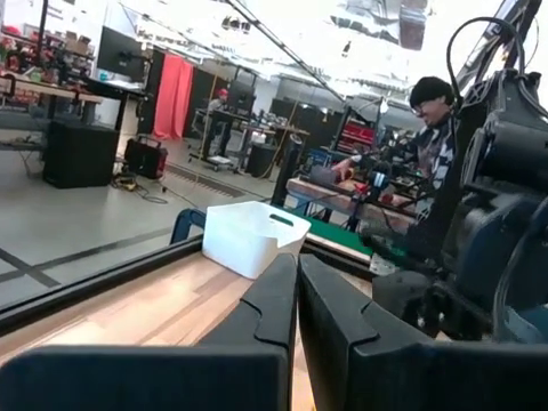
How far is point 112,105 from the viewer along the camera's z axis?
4.13m

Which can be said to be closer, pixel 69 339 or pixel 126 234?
pixel 69 339

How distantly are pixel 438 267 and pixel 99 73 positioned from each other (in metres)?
4.35

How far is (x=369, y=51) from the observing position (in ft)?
15.76

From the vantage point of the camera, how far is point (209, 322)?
1.476 ft

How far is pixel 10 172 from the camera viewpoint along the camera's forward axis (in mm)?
3360

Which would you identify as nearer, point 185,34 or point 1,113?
point 1,113

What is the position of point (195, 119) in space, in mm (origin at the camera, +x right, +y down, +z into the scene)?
(-1137, -1246, 5339)

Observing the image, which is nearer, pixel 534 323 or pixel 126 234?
pixel 534 323

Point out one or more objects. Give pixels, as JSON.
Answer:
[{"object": "person", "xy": [428, 104]}]

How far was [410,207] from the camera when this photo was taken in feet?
6.18

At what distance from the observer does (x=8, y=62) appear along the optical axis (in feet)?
10.49

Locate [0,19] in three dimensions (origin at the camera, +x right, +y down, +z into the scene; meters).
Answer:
(-2.777, -1.882, 3.660)

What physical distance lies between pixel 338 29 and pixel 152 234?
11.887 ft

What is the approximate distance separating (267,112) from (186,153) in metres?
1.33

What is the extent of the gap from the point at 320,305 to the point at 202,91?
18.492 feet

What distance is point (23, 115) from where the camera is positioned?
3244 millimetres

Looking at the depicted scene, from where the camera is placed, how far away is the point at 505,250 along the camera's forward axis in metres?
0.26
